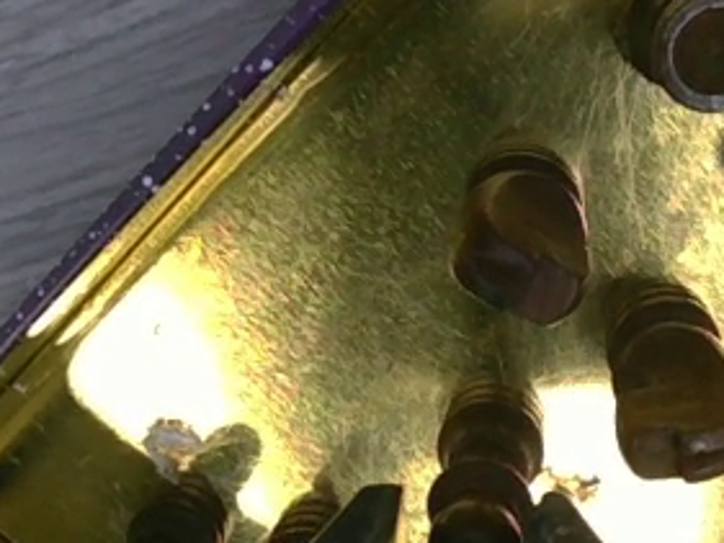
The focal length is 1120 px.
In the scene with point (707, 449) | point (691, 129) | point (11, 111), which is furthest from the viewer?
point (11, 111)

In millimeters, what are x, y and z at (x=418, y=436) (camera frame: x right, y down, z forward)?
(10, 27, 178)

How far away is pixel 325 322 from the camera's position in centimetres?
17.5

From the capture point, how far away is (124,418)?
0.610 ft

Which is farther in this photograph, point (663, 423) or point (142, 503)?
point (142, 503)

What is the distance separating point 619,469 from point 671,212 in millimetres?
43

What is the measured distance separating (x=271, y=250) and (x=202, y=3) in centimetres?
3.7

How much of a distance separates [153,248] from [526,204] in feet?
0.21

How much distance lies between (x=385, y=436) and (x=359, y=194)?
0.130 ft

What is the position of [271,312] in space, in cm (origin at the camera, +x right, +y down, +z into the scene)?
(-1.3, 0.7, 17.6)

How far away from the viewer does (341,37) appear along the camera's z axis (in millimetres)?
161

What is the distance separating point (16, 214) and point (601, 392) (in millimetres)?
95

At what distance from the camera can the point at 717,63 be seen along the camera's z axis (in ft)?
0.40

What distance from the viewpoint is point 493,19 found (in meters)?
0.16

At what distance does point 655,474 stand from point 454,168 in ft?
0.18

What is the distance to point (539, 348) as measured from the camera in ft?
0.56

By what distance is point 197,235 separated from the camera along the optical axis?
0.17 meters

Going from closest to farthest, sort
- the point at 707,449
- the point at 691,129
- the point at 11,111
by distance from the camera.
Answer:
1. the point at 707,449
2. the point at 691,129
3. the point at 11,111

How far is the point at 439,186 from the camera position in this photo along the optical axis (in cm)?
16.5

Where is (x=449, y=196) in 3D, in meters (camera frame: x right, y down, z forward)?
(0.013, -0.011, 0.165)

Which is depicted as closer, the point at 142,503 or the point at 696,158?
the point at 696,158

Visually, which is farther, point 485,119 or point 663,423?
point 485,119

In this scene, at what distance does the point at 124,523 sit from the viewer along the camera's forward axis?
19.1cm
